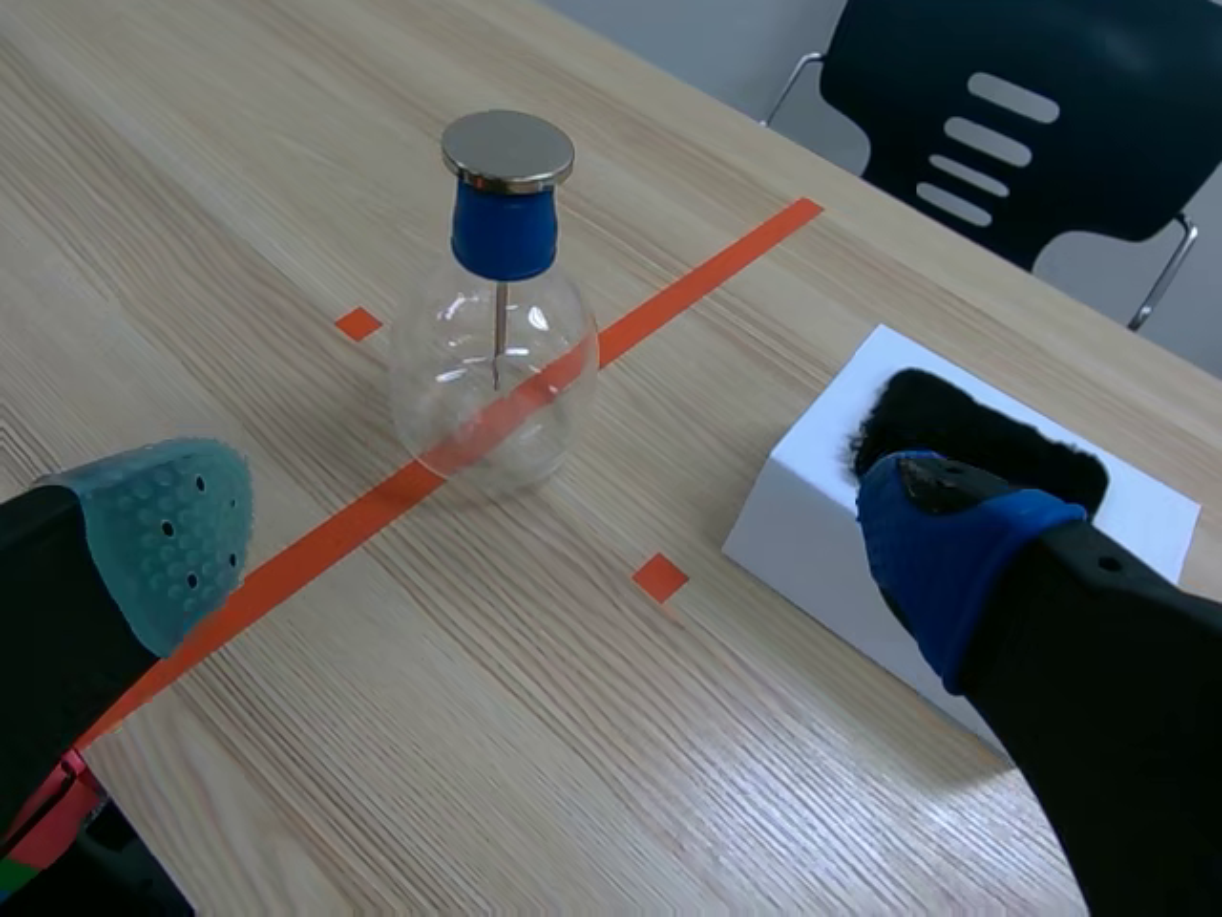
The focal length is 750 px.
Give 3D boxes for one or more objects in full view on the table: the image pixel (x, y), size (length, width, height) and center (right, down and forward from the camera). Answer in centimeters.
clear glass flask: [495, 356]; [8.2, 6.5, 15.5]; [-5.0, -5.0, 31.2] cm

